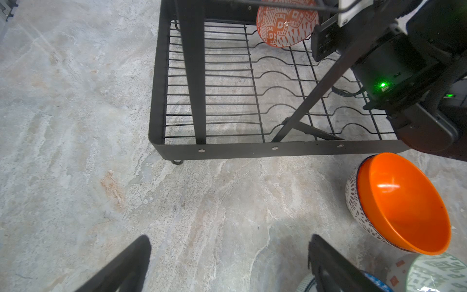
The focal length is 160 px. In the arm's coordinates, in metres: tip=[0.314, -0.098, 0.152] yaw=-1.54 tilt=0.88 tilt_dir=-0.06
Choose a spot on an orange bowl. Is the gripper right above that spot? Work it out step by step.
Orange bowl: at (404, 202)
Where the gripper would land: (216, 233)
Error right in the picture ≈ 0.265 m
Error up in the picture ≈ 0.036 m
Picture right, in the arm's axes = (cos(yaw), sin(yaw)) = (cos(-1.54), sin(-1.54)) = (0.031, -1.000)
Picture up, in the arm's axes = (-sin(yaw), cos(yaw)) = (1.000, 0.031)
Move = error right * picture right + error up * picture up = 0.265 * (0.031, -1.000) + 0.036 * (1.000, 0.031) = (0.044, -0.264) m
Target = tip + move = (0.314, -0.098) + (0.044, -0.264) = (0.358, -0.362) m
Length of the move = sqrt(0.044^2 + (-0.264)^2) = 0.268 m
Lined up (within 0.02 m)? 0.268 >= 0.02, so no
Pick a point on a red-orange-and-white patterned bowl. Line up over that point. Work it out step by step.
Red-orange-and-white patterned bowl: at (285, 23)
Where the gripper would land: (216, 233)
Error right in the picture ≈ 0.108 m
Error up in the picture ≈ 0.310 m
Picture right, in the arm's axes = (cos(yaw), sin(yaw)) = (cos(-1.54), sin(-1.54)) = (0.031, -1.000)
Picture up, in the arm's axes = (-sin(yaw), cos(yaw)) = (1.000, 0.031)
Move = error right * picture right + error up * picture up = 0.108 * (0.031, -1.000) + 0.310 * (1.000, 0.031) = (0.313, -0.098) m
Target = tip + move = (0.314, -0.098) + (0.313, -0.098) = (0.627, -0.196) m
Length of the move = sqrt(0.313^2 + (-0.098)^2) = 0.328 m
Lined up to begin with (within 0.02 m)? 0.328 >= 0.02, so no
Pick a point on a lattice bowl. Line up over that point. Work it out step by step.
Lattice bowl: at (354, 202)
Where the gripper would land: (216, 233)
Error right in the picture ≈ 0.177 m
Error up in the picture ≈ 0.034 m
Picture right, in the arm's axes = (cos(yaw), sin(yaw)) = (cos(-1.54), sin(-1.54)) = (0.031, -1.000)
Picture up, in the arm's axes = (-sin(yaw), cos(yaw)) = (1.000, 0.031)
Move = error right * picture right + error up * picture up = 0.177 * (0.031, -1.000) + 0.034 * (1.000, 0.031) = (0.039, -0.176) m
Target = tip + move = (0.314, -0.098) + (0.039, -0.176) = (0.353, -0.274) m
Length of the move = sqrt(0.039^2 + (-0.176)^2) = 0.180 m
Lined up to begin with (within 0.02 m)? 0.180 >= 0.02, so no
